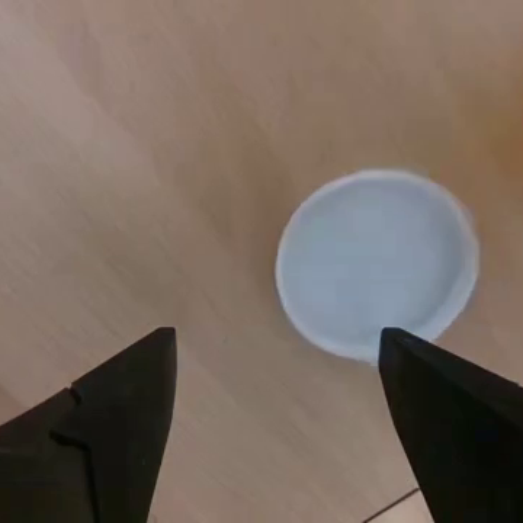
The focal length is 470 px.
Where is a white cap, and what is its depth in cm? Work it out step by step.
Pixel: (378, 262)
Opposite edges: (281, 304), (469, 224)
Size in the image = √((469 - 281)² + (304 - 224)²) = 204 px
True size ≈ 5.0 cm
Distance = focal length × true size / size in the image = 470 × 5.0 / 204 = 11.5 cm
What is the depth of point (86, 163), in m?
0.11
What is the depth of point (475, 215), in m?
0.11
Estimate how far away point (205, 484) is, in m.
0.19
